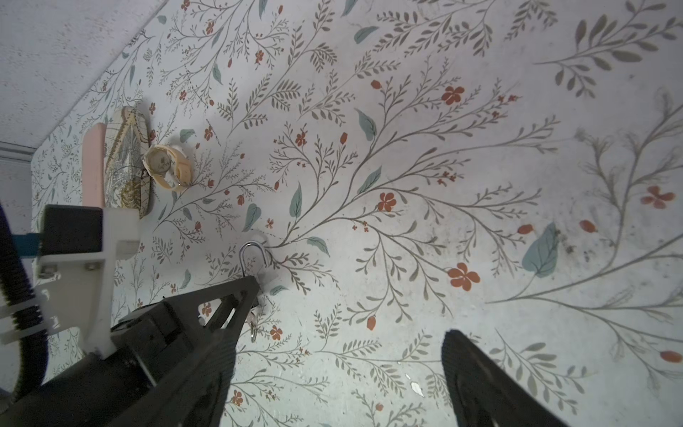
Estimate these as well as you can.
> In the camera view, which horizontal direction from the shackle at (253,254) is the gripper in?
right
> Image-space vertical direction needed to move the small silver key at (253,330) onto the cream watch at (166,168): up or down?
up
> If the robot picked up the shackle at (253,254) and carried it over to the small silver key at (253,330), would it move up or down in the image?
down
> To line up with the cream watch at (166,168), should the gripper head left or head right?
left
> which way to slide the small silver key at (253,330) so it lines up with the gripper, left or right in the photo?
right
